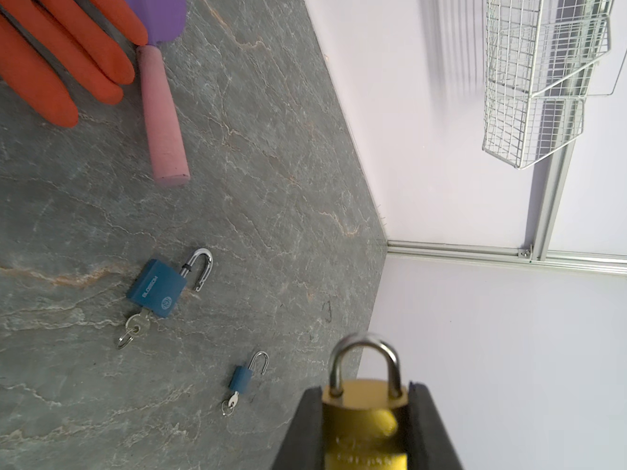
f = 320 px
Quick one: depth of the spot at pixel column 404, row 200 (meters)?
I'd estimate 0.782 meters.
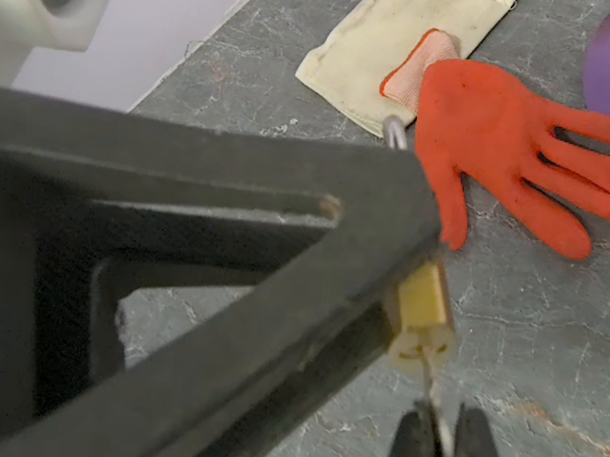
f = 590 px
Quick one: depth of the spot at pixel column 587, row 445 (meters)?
I'd estimate 0.317 meters.
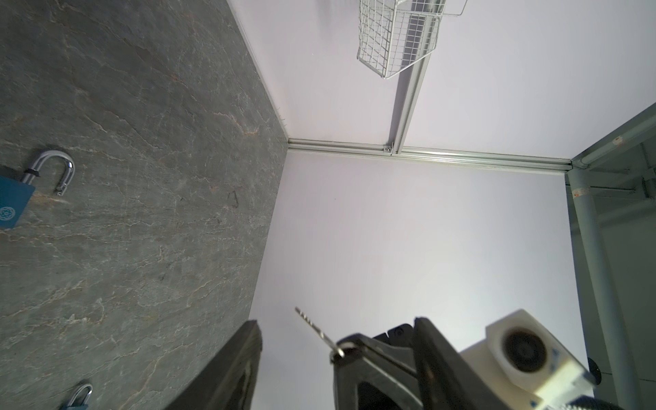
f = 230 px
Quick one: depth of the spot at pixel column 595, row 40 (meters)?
I'd estimate 0.424 meters.
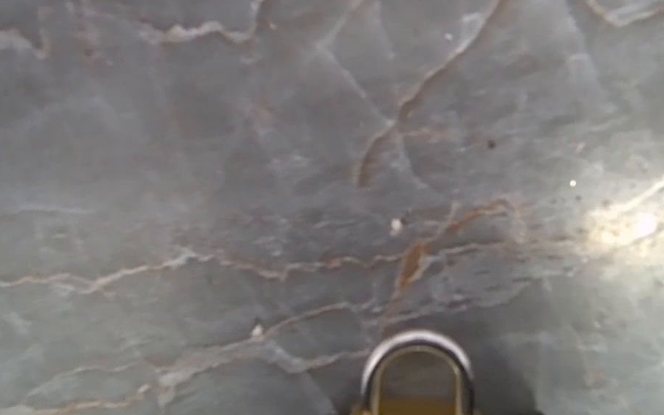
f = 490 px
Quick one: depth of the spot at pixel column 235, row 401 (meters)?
I'd estimate 0.107 meters.
